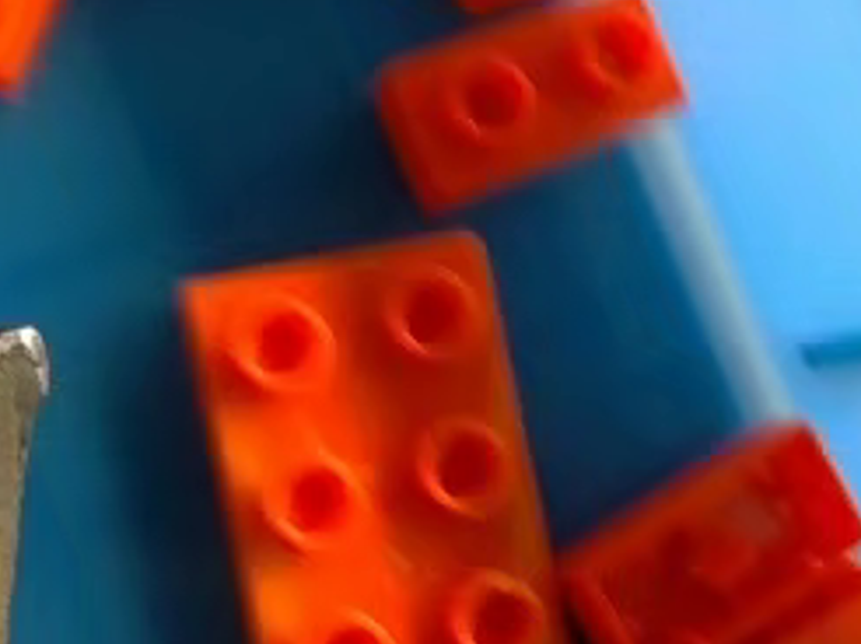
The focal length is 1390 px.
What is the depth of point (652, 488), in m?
0.15
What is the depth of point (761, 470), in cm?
14.1
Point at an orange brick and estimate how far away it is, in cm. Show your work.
Position in the image: (379, 495)
Opposite edges: (245, 596), (543, 535)
Span in the image = √((543 - 245)² + (596 - 535)²) = 304 px
Physical span ≈ 3.0 cm
Distance = focal length · physical span / span in the image = 1390 · 3.0 / 304 = 13.7 cm
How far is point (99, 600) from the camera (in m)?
0.14
